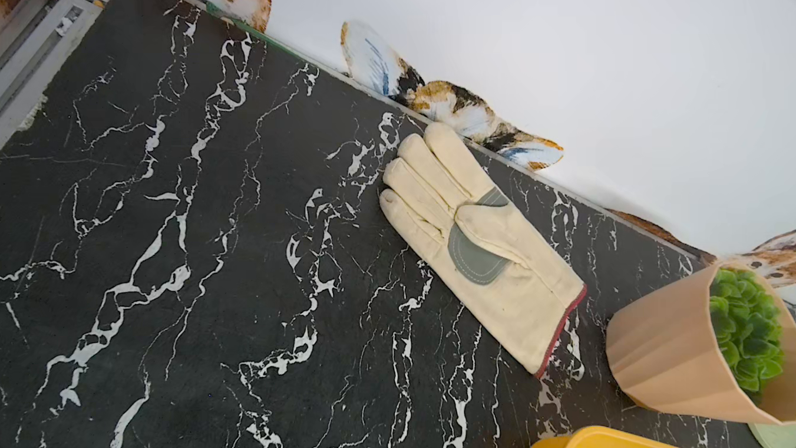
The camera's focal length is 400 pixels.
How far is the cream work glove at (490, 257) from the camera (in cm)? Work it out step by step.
Actual span: about 24.4 cm
Edges: (399, 149), (557, 336)
Apparent span = sqrt((557 - 399)^2 + (336 - 149)^2) = 245 px
Depth = focal length * actual span / apparent span = 400 * 24.4 / 245 = 39.8 cm
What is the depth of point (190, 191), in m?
0.321
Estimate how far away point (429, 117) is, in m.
0.478
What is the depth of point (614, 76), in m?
0.391
